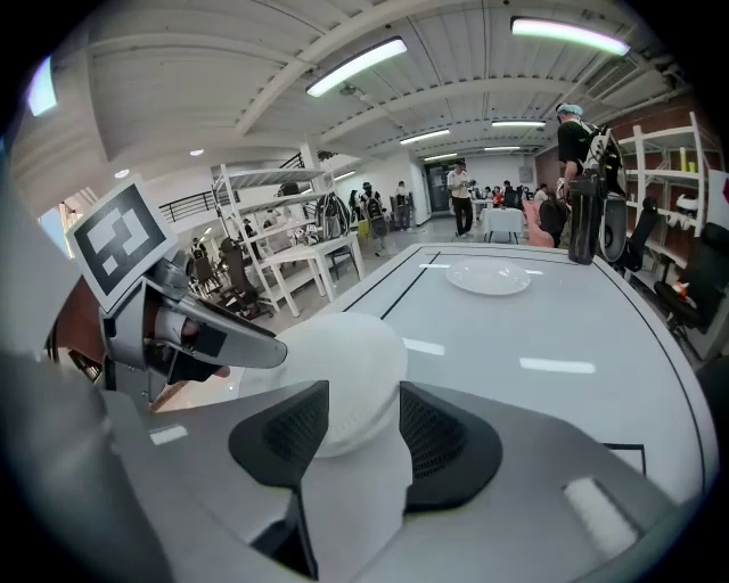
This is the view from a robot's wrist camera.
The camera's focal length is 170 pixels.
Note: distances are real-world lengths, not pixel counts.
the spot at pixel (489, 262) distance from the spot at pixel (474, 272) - 59 millimeters
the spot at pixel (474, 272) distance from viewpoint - 301 millimeters
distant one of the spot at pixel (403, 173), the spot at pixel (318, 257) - The spot at pixel (403, 173)
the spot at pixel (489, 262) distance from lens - 316 millimeters
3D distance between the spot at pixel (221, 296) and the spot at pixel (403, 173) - 5713 millimeters
